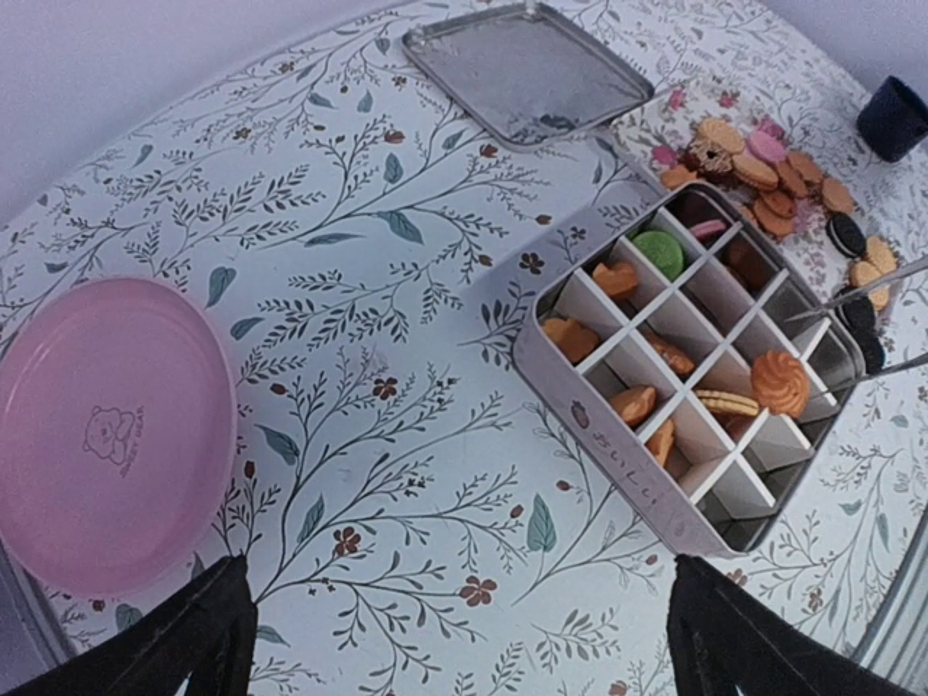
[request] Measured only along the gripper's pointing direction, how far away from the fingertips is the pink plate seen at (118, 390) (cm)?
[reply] 16cm
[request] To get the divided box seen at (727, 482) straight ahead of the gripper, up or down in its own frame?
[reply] Down
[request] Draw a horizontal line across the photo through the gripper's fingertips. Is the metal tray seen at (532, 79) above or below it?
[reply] Above
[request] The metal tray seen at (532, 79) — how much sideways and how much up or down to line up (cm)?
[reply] 6cm right / 13cm up
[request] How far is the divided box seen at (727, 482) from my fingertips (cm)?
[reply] 22cm
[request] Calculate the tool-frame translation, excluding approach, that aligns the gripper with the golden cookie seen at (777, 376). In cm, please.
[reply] 18cm right / 4cm down
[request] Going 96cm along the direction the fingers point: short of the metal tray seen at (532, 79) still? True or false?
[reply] False
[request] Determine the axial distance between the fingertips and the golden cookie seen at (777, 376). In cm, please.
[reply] 15cm
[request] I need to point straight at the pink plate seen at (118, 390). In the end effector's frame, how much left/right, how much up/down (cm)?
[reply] 22cm left / 5cm down
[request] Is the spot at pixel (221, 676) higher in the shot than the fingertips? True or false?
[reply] False
